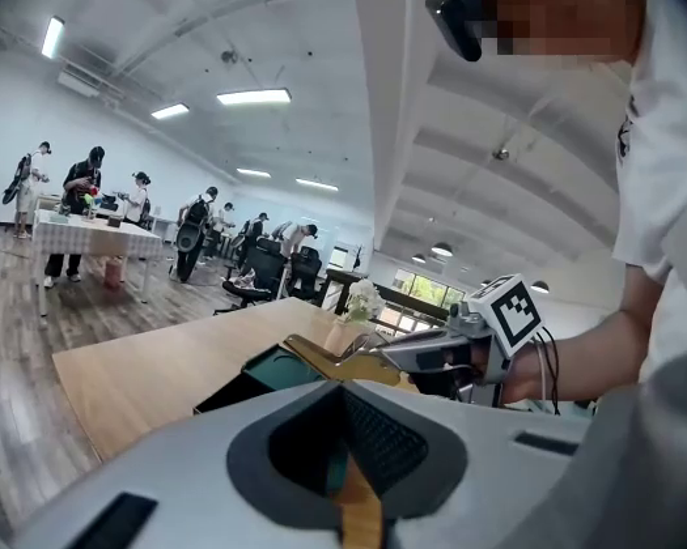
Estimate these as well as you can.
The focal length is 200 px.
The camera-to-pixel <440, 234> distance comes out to 5.43 m.
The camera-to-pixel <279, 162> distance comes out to 5.40 m.
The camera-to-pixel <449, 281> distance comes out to 5.37 m.
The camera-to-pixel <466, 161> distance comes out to 2.92 m.
